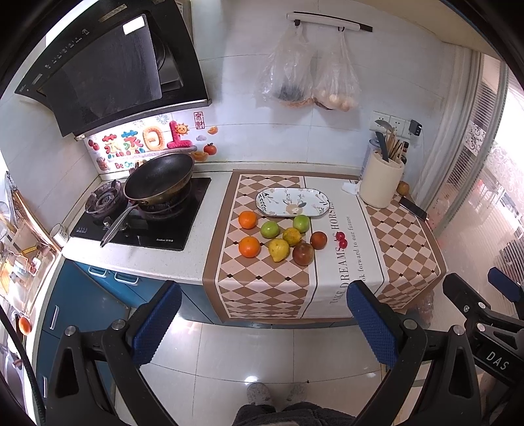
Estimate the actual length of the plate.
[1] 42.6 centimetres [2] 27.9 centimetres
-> [2] 27.9 centimetres
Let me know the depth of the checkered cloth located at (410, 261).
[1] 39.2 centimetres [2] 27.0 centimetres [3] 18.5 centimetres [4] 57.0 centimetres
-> [4] 57.0 centimetres
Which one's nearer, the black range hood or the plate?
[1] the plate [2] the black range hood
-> [2] the black range hood
